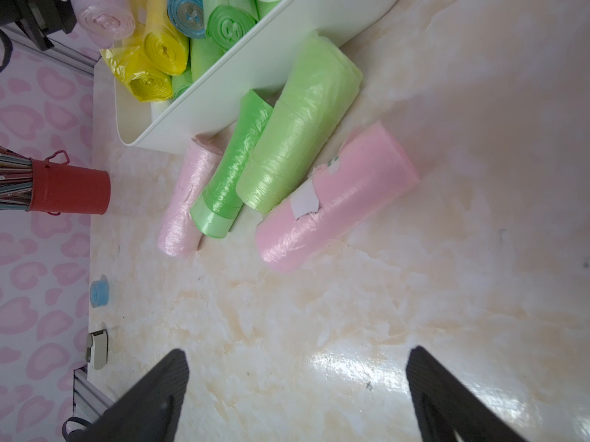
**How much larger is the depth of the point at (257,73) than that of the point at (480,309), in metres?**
0.056 meters.

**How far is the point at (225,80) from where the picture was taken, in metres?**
0.221 meters.

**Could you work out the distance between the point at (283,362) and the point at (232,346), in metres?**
0.076 meters.

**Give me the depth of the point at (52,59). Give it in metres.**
0.603 meters.

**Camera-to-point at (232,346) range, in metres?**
0.295 meters.

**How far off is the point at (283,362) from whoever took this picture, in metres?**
0.252 meters.

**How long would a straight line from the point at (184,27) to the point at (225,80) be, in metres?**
0.090 meters.

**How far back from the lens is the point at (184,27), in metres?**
0.252 meters.

